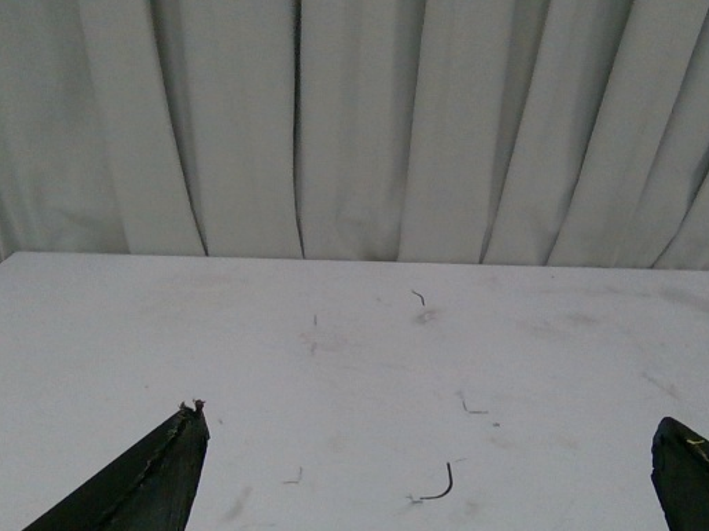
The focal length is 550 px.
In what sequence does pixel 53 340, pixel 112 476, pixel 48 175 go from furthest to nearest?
pixel 48 175
pixel 53 340
pixel 112 476

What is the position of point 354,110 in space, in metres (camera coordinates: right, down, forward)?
(0.000, -0.163, 0.590)

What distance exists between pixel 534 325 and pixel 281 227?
1.040ft

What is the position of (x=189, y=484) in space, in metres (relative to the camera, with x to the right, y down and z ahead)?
(-0.028, 0.037, 0.091)

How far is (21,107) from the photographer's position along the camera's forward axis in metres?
0.604

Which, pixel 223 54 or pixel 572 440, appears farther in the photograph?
pixel 223 54

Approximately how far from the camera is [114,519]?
70 mm

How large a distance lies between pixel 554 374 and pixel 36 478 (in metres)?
0.440

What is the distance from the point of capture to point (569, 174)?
62.9cm

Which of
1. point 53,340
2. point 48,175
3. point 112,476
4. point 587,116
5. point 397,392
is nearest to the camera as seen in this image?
point 112,476

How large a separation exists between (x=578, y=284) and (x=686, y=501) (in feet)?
2.044

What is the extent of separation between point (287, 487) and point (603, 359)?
33.6cm

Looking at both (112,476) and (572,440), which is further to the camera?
(572,440)

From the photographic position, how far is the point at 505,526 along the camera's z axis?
0.363m

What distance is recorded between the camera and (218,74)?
1.881ft

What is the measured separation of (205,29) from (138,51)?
0.071 meters

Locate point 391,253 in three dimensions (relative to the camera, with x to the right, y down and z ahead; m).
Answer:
(0.047, -0.014, 0.698)

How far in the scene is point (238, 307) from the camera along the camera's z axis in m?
0.605

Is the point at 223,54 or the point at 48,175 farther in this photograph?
the point at 48,175

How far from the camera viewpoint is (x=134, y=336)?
1.826ft

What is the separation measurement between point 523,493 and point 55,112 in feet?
1.965

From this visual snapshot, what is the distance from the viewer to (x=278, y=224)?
67.2cm

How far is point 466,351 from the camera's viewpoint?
0.541 metres
